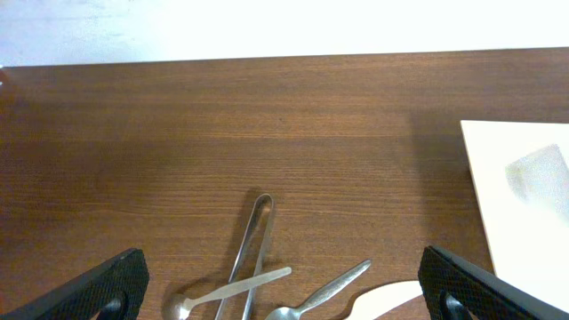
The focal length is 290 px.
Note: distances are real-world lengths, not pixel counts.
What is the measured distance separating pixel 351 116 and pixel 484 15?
0.223 metres

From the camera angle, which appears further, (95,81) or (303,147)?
(95,81)

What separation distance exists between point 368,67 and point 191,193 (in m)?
0.306

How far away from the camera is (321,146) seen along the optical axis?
0.369 metres

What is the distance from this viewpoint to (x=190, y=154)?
375mm

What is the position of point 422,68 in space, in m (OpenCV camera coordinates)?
(0.200, -0.136, 0.419)

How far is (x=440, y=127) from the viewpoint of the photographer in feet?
1.217

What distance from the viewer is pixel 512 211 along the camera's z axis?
0.313 metres

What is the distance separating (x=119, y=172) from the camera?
36.9 cm

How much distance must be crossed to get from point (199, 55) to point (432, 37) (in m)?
0.348

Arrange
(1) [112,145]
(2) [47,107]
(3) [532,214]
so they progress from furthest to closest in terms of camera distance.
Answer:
1. (2) [47,107]
2. (1) [112,145]
3. (3) [532,214]

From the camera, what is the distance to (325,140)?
1.223 feet

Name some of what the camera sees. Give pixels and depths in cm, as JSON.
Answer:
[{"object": "small spoon", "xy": [233, 291], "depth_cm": 28.0}, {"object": "knife", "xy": [387, 300], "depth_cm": 28.2}]

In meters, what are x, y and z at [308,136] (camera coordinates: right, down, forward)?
(0.030, -0.032, 0.376)

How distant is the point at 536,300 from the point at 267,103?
37.1cm

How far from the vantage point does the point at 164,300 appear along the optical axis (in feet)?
0.967

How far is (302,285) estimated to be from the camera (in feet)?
0.964

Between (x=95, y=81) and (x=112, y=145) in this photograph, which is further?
(x=95, y=81)
